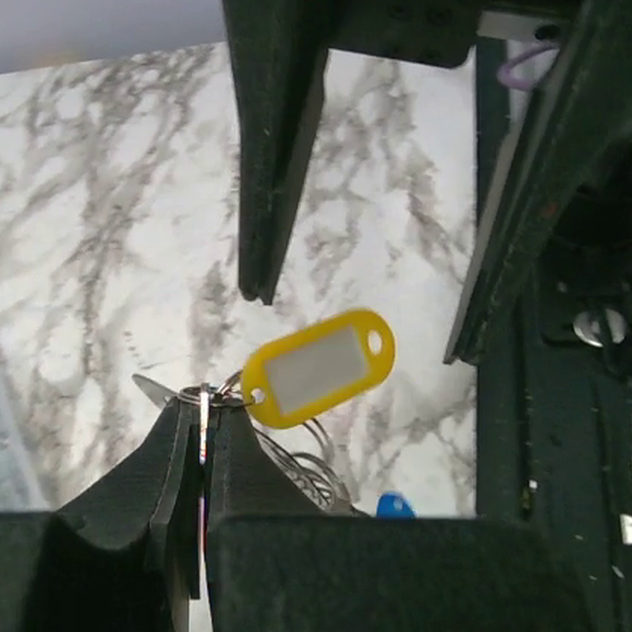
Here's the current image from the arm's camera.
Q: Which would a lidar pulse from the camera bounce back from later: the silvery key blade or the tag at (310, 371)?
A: The silvery key blade
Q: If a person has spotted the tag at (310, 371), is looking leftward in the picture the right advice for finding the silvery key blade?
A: Yes
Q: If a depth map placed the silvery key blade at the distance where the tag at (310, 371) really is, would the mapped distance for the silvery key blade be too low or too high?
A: Too low
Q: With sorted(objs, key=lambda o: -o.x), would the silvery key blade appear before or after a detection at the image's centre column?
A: After
